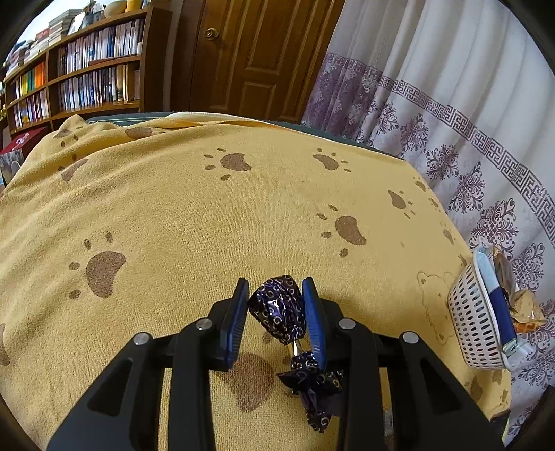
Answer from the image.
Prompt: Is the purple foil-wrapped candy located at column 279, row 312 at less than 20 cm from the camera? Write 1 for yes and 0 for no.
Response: 1

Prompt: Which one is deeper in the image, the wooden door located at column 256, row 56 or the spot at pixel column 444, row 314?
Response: wooden door located at column 256, row 56

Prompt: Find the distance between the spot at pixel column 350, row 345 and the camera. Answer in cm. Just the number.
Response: 6.4

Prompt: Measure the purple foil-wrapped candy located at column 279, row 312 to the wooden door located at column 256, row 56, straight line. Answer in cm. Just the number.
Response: 123.0

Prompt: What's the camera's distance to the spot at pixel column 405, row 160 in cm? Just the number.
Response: 59.6

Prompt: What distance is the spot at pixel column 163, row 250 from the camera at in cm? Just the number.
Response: 16.4

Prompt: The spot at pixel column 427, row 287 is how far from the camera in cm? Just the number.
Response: 20.6

